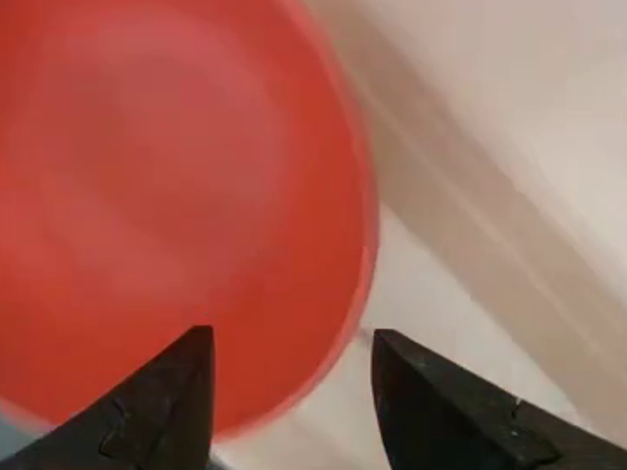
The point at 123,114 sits 19.5 centimetres from the camera.
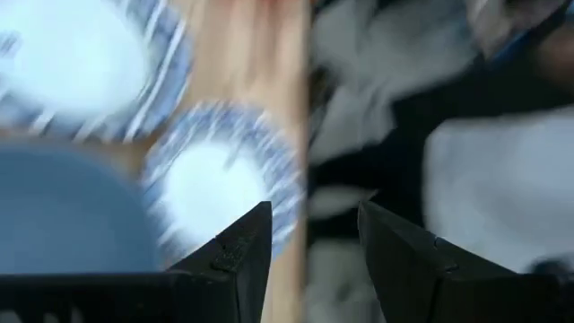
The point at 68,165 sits 20.4 centimetres from the camera.
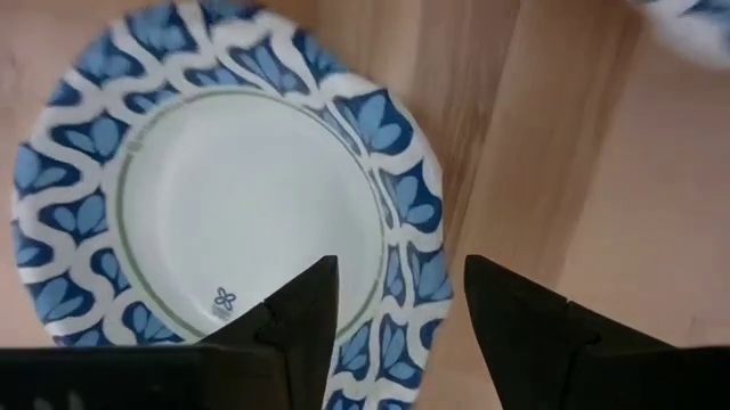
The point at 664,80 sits 14.7 centimetres from the camera.
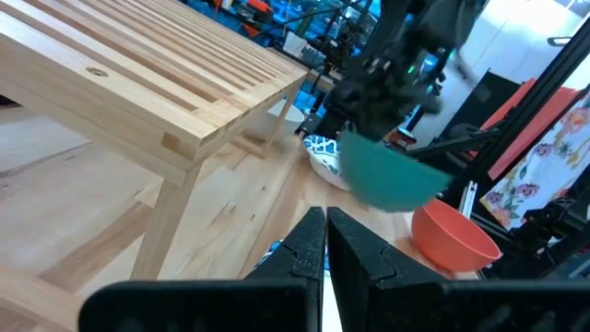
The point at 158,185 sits 35.1 centimetres from the camera.
